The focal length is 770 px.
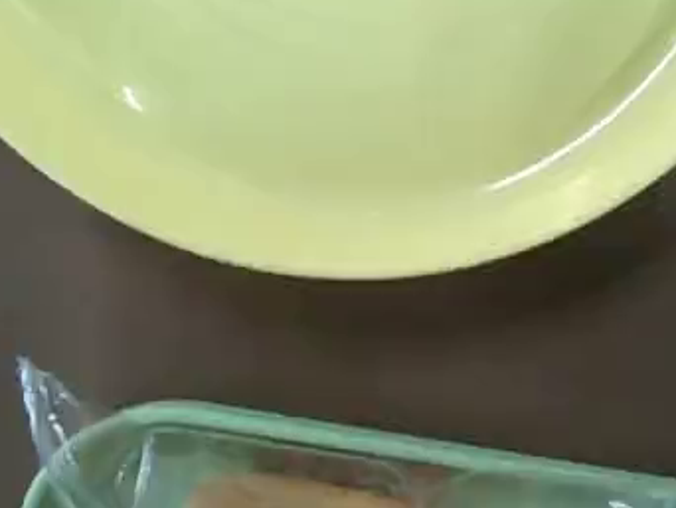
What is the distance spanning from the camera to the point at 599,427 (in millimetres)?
168

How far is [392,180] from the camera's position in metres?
0.157

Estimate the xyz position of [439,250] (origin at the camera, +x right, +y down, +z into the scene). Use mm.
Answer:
(20, -1, 149)

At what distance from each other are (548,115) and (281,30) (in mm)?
56

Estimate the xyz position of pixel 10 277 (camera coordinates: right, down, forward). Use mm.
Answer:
(-71, 5, 174)

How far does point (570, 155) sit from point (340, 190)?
46mm

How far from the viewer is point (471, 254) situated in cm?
14.7

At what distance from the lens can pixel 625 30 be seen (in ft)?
0.493

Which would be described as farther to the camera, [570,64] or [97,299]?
[97,299]

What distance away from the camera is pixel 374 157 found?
158mm

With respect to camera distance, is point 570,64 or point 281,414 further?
point 281,414

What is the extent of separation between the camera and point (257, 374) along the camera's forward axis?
17.2 centimetres

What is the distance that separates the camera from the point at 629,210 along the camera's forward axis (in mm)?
160

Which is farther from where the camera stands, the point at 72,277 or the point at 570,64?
the point at 72,277

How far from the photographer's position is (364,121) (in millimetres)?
158

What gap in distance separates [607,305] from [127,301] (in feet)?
0.345

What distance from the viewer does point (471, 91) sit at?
0.155 m

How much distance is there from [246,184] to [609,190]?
0.235ft

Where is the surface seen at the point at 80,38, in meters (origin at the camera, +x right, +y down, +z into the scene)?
(-0.050, -0.042, 0.157)

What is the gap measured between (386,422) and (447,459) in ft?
0.053

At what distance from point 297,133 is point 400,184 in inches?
0.92
